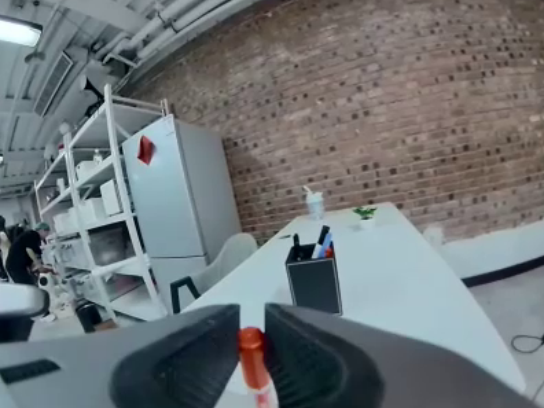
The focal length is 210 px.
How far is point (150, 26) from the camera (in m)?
1.336
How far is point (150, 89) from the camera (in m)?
1.962
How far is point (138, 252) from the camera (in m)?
1.341
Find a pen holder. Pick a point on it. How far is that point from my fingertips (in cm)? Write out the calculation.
Where the fingertips would meet: pixel (241, 295), depth ≈ 10.7 cm
Pen holder: pixel (315, 287), depth ≈ 34.3 cm
Forward = object depth - fingertip depth = 34.3 - 10.7 = 23.6 cm
Right of the fingertips ≈ 11.4 cm
Down from the fingertips ≈ 10.7 cm
Distance = sqrt(forward^2 + right^2 + down^2) = sqrt(23.6^2 + 11.4^2 + 10.7^2) = 28.3 cm
